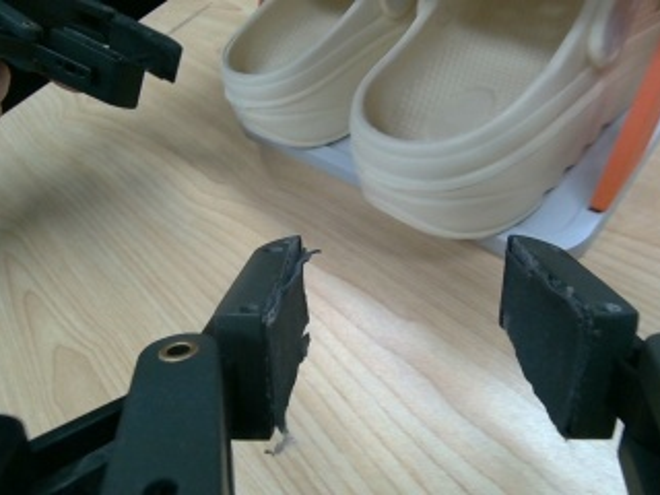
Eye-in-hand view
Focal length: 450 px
1. Which sits closer to the camera, the spot at [93, 116] or the spot at [229, 52], in this frame?
spot at [229, 52]
2. Pick the nearer of the spot at [118, 234] and the spot at [345, 306].
spot at [345, 306]
3. Tell me how far into the scene the spot at [157, 209] sits, measured from the camera. I need it in centimetres. Digits only.
29.7
